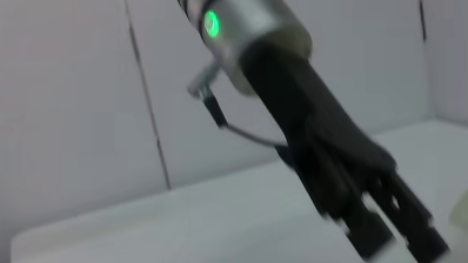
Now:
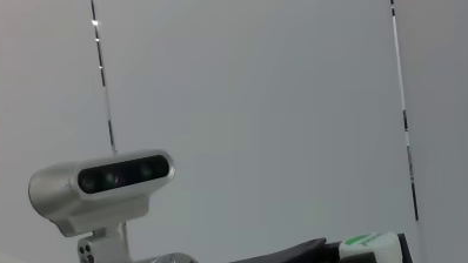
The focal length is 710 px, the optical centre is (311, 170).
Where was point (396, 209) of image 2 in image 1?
[402, 27]
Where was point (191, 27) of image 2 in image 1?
out of view
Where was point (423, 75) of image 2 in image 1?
out of view
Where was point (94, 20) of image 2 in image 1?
out of view
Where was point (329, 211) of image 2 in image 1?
[336, 33]
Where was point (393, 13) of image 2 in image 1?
out of view
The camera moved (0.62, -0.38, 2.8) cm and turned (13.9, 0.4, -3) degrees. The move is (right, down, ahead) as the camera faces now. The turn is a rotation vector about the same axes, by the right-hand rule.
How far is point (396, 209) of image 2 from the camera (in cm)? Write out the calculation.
In image 1: (402, 27)
Lens distortion: small
Without the rotation = (402, 27) rotated by (-13.9, -0.4, 3) degrees = (398, 206)
Parallax in y = 206 - 209 = -3 px, too small to triangulate
Depth ≈ 99.3 cm
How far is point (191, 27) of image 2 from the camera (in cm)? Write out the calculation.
In image 1: out of view, so can't triangulate
Depth ≈ 87.3 cm
